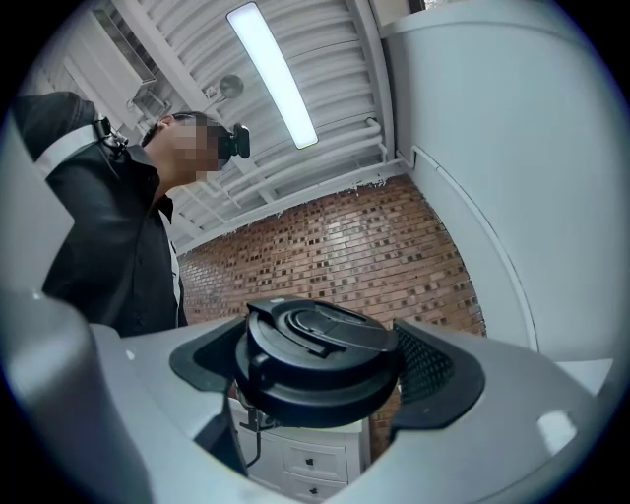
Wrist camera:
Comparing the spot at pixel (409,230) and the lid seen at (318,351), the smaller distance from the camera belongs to the lid seen at (318,351).
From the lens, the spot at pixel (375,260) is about 42 inches away.
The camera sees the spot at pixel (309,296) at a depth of 44 inches.
